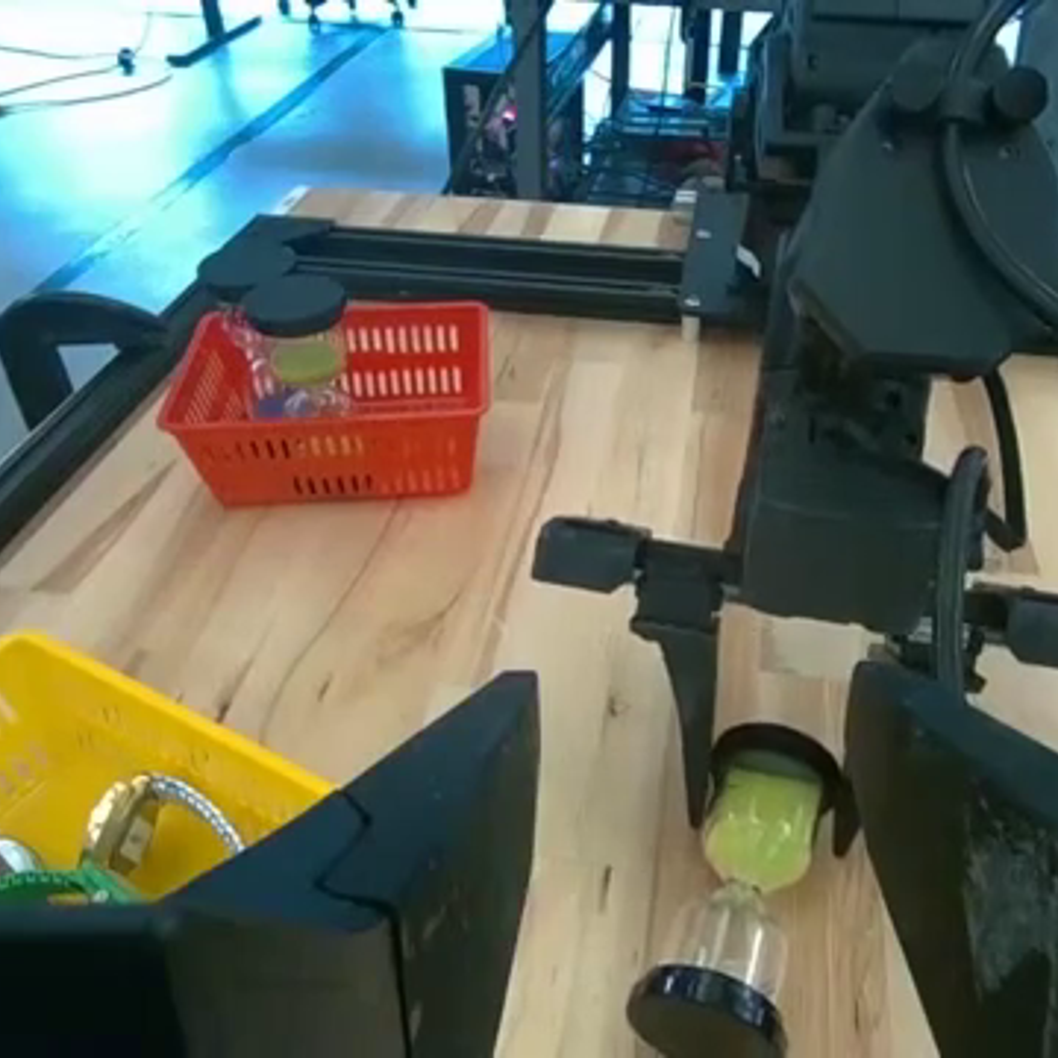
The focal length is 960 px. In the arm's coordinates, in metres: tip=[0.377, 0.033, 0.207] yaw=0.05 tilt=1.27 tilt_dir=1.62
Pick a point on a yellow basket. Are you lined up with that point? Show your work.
Yellow basket: at (7, 750)
Going straight down, the gripper lands: below the picture
Error right in the picture ≈ -0.227 m
Error up in the picture ≈ 0.144 m
Picture right, in the arm's axes = (cos(yaw), sin(yaw)) = (cos(0.05), sin(0.05)) = (0.999, 0.050)
Picture up, in the arm's axes = (-sin(yaw), cos(yaw)) = (-0.050, 0.999)
Move = error right × picture right + error up × picture up = -0.227 × (0.999, 0.050) + 0.144 × (-0.050, 0.999) = (-0.234, 0.133) m
New position = tip + move = (0.377, 0.033) + (-0.234, 0.133) = (0.143, 0.166) m
Length of the move = √((-0.234)² + 0.133²) = 0.269 m
Lined up (within 0.02 m)? 0.269 ≥ 0.02, so no
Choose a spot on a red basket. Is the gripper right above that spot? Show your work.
Red basket: at (392, 451)
Going straight down, the gripper lands: below the picture
Error right in the picture ≈ -0.119 m
Error up in the picture ≈ 0.314 m
Picture right, in the arm's axes = (cos(yaw), sin(yaw)) = (cos(0.05), sin(0.05)) = (0.999, 0.050)
Picture up, in the arm's axes = (-sin(yaw), cos(yaw)) = (-0.050, 0.999)
Move = error right × picture right + error up × picture up = -0.119 × (0.999, 0.050) + 0.314 × (-0.050, 0.999) = (-0.135, 0.308) m
New position = tip + move = (0.377, 0.033) + (-0.135, 0.308) = (0.242, 0.341) m
Length of the move = √((-0.135)² + 0.308²) = 0.336 m
Lined up (within 0.02 m)? 0.336 ≥ 0.02, so no
